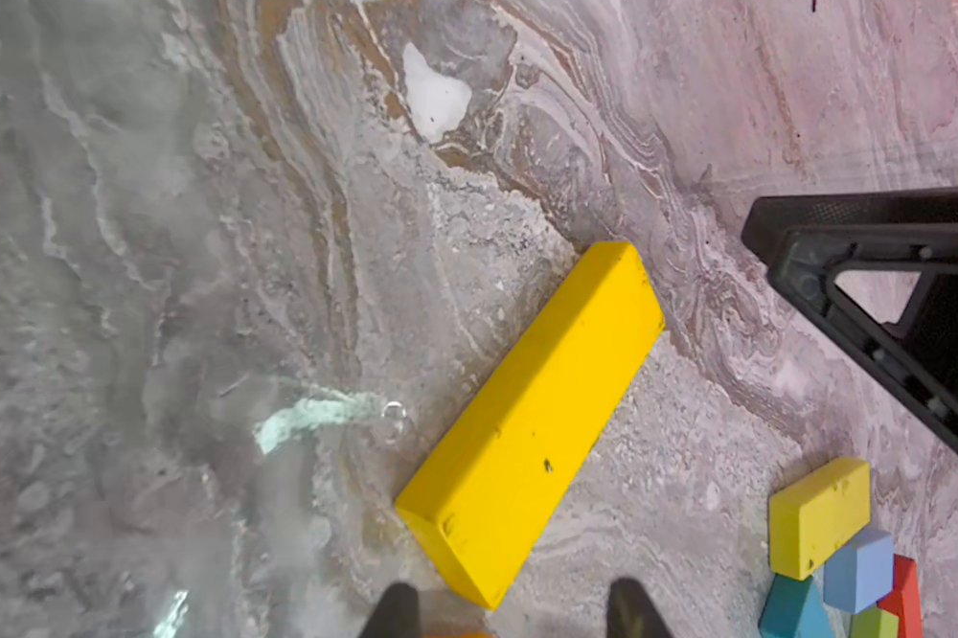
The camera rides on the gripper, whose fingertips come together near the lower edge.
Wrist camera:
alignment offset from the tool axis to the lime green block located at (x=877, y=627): Right 7.4 in, down 9.0 in.
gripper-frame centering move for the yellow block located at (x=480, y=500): Left 0.3 in, down 0.8 in.
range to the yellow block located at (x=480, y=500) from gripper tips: 1.7 in.
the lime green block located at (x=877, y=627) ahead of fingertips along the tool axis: 6.0 in.
